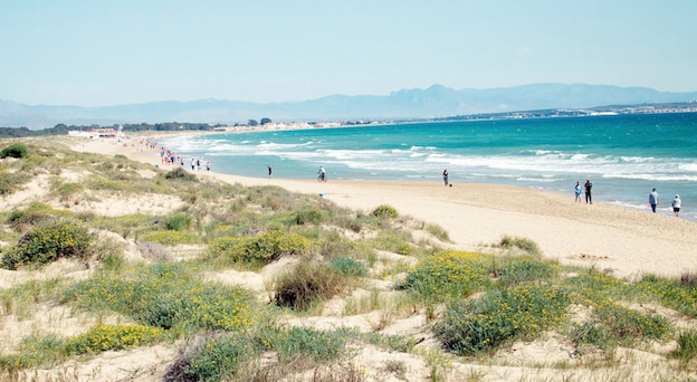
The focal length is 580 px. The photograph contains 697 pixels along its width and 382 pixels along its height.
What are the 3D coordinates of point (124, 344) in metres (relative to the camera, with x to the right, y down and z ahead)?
(-2.75, 1.89, 6.83)

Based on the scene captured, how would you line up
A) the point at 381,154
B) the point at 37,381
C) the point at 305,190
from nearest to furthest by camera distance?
the point at 37,381, the point at 305,190, the point at 381,154

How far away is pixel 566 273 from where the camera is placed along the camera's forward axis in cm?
1230

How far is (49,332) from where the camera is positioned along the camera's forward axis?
7329mm

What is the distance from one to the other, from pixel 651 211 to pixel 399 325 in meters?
24.7

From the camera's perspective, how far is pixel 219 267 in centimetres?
1174

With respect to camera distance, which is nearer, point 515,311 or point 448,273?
point 515,311

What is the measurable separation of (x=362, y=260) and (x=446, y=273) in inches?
94.8

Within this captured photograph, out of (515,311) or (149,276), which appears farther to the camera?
(149,276)

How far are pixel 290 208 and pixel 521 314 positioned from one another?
15.4 m

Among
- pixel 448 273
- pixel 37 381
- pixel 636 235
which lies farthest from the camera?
pixel 636 235

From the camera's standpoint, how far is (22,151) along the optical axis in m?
30.7

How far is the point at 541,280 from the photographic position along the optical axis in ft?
34.3

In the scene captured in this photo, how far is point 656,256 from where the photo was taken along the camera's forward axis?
1945 cm

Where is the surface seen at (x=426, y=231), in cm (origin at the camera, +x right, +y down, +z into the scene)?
(264, 144, 2060)

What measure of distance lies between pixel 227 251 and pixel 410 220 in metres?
10.6

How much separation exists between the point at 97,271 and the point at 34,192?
1414 cm

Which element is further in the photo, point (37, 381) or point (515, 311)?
point (515, 311)

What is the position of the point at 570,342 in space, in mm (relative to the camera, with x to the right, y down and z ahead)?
(2686, 1862, 7405)

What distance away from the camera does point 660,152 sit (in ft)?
198

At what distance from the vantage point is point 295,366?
5622mm

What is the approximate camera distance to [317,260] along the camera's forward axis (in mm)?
11432

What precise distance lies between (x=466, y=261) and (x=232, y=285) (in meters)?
4.60
